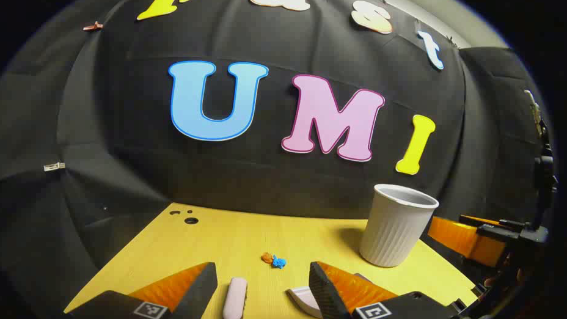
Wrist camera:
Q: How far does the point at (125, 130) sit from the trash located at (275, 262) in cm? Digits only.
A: 76.8
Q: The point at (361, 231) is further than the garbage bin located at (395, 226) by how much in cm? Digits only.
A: 29.2
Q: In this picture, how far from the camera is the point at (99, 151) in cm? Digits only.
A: 54.0
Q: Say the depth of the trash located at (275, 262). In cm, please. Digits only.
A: 45.2
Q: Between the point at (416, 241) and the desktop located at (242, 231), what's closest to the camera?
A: point at (416, 241)
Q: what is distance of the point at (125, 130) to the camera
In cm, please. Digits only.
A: 58.2
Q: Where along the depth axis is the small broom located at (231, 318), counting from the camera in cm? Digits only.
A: 22.3
